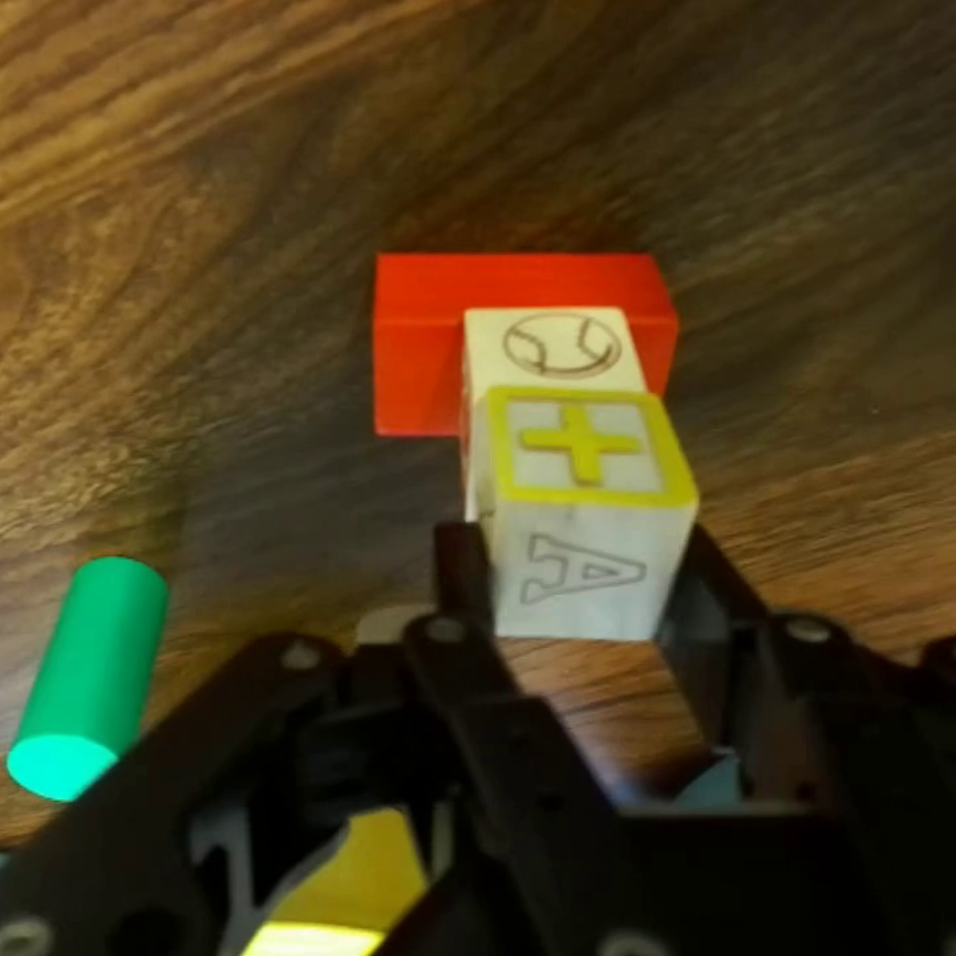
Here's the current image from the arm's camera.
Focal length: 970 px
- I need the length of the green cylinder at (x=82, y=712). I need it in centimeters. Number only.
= 6.6
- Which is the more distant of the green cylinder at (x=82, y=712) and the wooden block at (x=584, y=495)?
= green cylinder
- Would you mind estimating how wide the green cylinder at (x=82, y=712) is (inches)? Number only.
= 1.1
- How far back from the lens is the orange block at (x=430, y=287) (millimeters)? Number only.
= 198
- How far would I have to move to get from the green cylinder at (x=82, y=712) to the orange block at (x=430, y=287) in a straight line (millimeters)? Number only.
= 130
